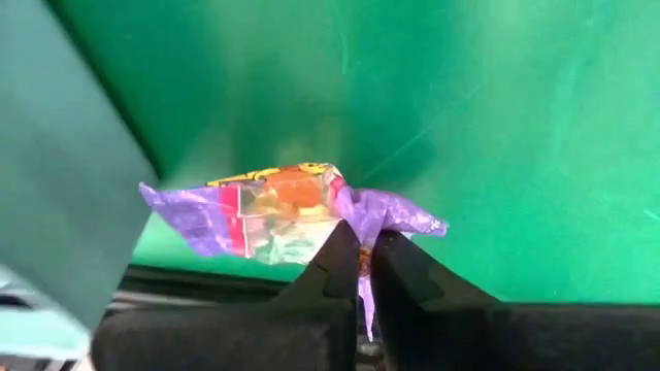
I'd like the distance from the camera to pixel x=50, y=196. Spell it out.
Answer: Eight centimetres.
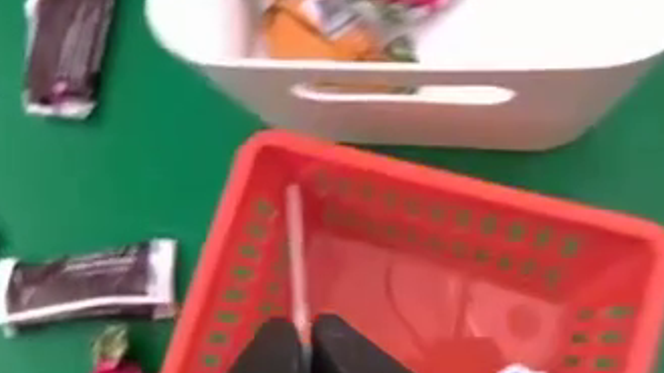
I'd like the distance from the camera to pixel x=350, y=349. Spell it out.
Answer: Nine centimetres.
